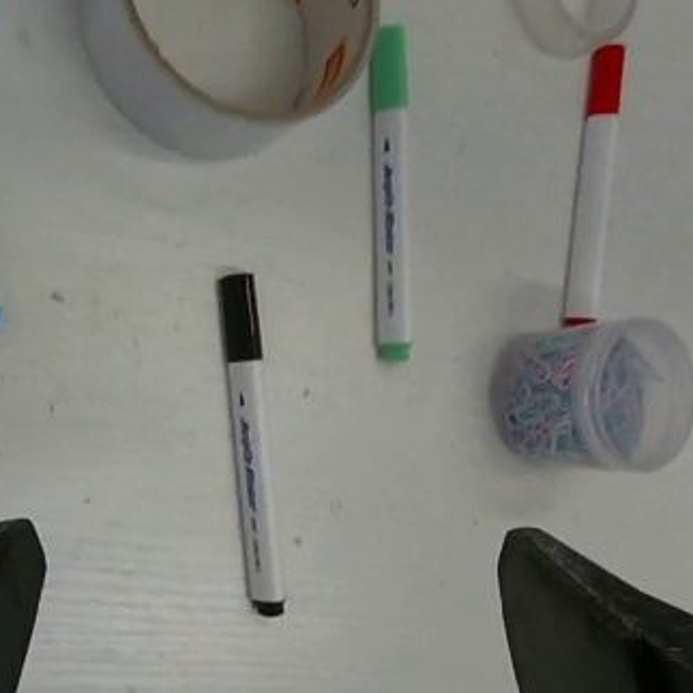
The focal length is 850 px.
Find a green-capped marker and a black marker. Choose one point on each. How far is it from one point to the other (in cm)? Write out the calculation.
Green-capped marker: pixel (395, 112), depth ≈ 31.1 cm
Black marker: pixel (234, 288), depth ≈ 29.0 cm
Gap in the image plane ≈ 9.0 cm
Depth gap = 31.1 − 29.0 = 2.1 cm
Total distance = √(gap in the image plane² + depth gap²) = √(9.0² + 2.1²) = 9.2 cm
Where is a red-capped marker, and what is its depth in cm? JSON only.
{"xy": [606, 65], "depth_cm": 35.3}
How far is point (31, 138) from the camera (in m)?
0.27
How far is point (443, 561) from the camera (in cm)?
34.4
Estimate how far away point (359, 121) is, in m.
0.31
